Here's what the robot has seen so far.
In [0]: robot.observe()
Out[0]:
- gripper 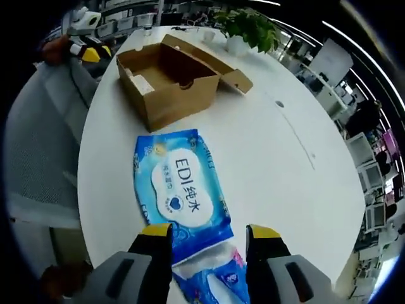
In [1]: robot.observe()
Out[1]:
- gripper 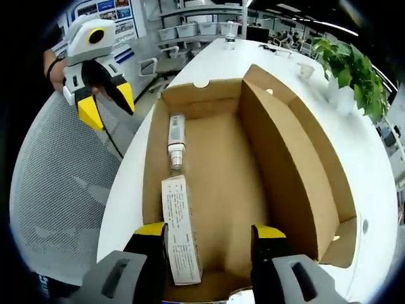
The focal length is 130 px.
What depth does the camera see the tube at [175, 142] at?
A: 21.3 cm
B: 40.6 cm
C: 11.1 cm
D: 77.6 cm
A

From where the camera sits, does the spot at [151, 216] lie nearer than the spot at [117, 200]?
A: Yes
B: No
A

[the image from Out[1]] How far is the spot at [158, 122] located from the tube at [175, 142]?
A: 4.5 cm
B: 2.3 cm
A

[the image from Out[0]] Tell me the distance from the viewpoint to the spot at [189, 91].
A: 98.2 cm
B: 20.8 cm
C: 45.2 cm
B

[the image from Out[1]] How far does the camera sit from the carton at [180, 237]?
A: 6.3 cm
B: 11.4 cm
B

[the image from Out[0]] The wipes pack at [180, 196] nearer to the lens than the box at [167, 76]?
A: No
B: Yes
B

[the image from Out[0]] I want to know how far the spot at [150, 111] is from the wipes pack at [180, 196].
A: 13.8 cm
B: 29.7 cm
A

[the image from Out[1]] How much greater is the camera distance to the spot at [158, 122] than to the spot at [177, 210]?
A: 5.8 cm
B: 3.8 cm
A

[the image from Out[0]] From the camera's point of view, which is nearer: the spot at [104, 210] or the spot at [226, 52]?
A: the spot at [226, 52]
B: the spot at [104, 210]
B

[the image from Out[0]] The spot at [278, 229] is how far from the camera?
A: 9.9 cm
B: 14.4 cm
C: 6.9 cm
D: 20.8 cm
D

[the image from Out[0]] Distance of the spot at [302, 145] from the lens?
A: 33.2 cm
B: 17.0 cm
A

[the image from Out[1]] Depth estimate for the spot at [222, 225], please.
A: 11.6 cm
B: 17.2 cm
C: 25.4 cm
B

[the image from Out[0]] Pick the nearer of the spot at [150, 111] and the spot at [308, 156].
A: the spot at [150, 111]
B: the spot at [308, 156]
A

